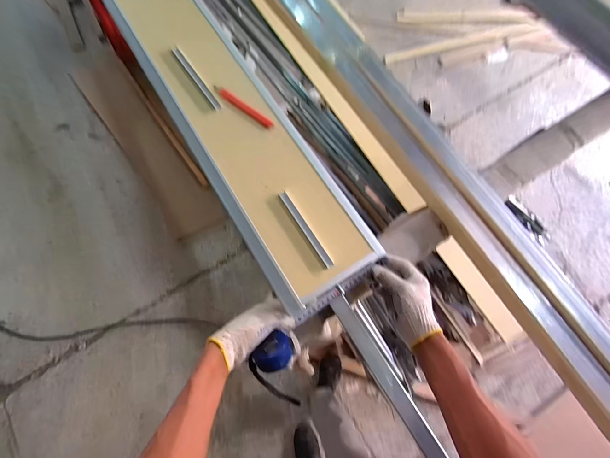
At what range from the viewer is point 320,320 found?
558 millimetres

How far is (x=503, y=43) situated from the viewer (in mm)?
1925

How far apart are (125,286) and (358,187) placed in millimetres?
1218

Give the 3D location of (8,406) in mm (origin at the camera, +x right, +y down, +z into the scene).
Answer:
(-1295, 775, 1270)

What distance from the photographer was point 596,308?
144.1 centimetres

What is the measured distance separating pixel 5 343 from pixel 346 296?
173.8 cm

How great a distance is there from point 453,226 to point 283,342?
40.6 cm

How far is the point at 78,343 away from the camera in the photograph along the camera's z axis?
134.9 cm

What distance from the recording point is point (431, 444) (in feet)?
1.49

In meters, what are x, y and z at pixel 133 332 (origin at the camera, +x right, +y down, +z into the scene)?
(-0.805, 0.487, 1.369)

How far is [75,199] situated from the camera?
1534 millimetres

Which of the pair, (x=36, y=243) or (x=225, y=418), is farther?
(x=36, y=243)

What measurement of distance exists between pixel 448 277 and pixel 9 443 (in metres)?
1.94

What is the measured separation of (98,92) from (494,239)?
6.991 feet

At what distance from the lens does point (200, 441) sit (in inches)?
14.14

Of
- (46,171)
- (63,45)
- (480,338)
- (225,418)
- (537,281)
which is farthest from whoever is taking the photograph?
(63,45)

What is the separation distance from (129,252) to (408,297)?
1.45 metres

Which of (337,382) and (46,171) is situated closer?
(337,382)

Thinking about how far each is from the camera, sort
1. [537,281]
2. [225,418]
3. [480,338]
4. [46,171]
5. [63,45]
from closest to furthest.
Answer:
[537,281] → [225,418] → [480,338] → [46,171] → [63,45]

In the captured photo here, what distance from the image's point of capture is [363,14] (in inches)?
78.76

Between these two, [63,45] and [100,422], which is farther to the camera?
[63,45]

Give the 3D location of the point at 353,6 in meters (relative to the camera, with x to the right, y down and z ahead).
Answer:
(0.338, -1.536, 2.017)

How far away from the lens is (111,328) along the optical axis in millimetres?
1377
